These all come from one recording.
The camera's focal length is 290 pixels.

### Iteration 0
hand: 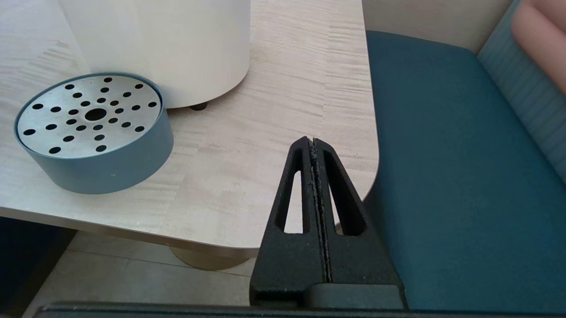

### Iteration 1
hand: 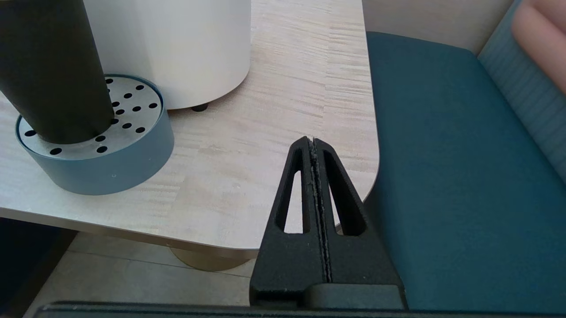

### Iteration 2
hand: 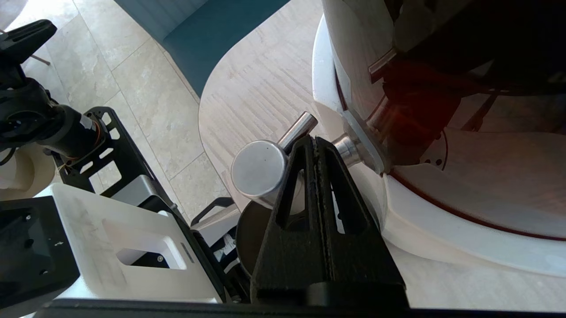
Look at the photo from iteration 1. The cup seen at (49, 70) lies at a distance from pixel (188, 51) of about 0.123 metres.
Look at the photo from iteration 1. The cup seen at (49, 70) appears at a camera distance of 0.189 metres.
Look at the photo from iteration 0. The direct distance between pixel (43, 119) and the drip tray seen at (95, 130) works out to 0.048 metres.
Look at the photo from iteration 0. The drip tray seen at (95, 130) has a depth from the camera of 0.250 metres.
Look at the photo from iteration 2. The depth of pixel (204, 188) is 1.364 metres.
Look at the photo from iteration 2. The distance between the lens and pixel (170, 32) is 1.069 metres.
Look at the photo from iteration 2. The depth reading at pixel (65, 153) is 0.554 metres.
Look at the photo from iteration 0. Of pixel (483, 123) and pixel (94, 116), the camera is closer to pixel (94, 116).
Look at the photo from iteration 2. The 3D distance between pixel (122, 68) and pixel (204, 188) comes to 1.077 metres.
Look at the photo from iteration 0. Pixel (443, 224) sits 0.602 metres from the camera.
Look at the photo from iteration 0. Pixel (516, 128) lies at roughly 0.838 metres from the camera.
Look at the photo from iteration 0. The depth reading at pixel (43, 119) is 0.250 metres.
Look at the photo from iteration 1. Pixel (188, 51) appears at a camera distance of 0.283 metres.
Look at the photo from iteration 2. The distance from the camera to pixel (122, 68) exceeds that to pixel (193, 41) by 0.815 metres.
